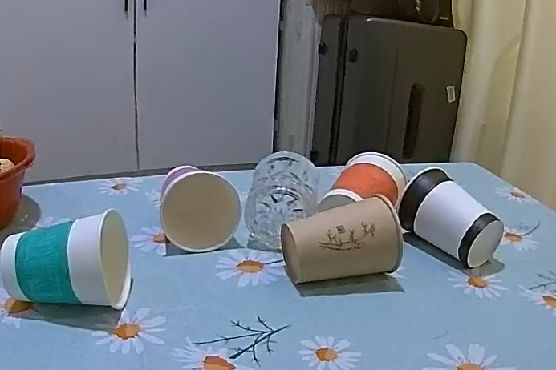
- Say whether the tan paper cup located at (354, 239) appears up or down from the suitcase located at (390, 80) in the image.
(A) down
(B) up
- A
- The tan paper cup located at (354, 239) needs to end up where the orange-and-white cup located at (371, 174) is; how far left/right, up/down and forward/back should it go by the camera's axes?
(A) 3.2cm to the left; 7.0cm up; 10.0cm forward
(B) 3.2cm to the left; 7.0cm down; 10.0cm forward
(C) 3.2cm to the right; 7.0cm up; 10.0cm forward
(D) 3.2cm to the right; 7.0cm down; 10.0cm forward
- C
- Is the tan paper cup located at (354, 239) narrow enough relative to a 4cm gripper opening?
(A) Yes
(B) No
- B
